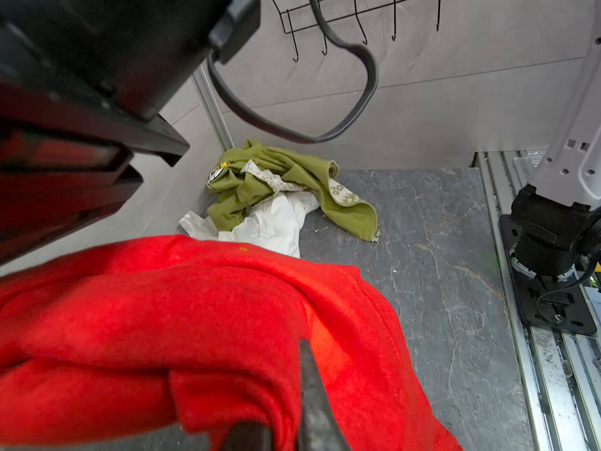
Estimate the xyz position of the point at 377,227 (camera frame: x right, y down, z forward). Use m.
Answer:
(0.161, 0.002, 0.547)

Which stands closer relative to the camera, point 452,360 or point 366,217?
point 452,360

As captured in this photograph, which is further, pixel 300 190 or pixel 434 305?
pixel 300 190

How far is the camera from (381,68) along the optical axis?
1.912 feet

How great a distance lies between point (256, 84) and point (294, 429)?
2.547 ft

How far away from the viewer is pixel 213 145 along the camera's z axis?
0.866 meters

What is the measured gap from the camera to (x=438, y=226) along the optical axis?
0.514m

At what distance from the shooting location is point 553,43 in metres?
0.474

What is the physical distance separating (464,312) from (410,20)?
521 mm

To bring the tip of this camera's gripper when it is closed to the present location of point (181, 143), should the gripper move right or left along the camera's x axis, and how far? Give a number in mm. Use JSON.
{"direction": "left", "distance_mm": 53}

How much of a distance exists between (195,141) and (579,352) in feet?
2.993

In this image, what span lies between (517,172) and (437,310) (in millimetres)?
372

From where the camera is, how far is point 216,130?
2.739 feet

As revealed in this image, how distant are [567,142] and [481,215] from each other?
0.276m

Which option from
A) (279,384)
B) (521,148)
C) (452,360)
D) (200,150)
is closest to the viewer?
(279,384)

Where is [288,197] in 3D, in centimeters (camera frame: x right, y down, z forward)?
(-3.3, -6.7, 64.1)

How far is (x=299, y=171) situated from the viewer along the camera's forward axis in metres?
0.579

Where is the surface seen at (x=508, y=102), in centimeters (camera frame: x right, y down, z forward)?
(44.1, -24.6, 55.4)

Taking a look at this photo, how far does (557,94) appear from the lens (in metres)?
0.522

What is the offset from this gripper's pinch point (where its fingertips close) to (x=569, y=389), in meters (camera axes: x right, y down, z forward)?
(0.314, 0.129, 0.221)

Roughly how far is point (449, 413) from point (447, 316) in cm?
12.0

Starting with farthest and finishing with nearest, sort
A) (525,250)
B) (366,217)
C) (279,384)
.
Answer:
(366,217), (525,250), (279,384)

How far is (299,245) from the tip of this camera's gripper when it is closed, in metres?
0.465

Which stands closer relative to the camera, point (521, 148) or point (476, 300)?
point (476, 300)

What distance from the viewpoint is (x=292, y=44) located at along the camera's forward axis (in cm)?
60.6

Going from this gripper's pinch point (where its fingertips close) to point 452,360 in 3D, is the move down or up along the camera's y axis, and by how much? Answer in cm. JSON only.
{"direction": "down", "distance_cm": 12.1}

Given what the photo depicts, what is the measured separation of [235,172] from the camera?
1.981 feet
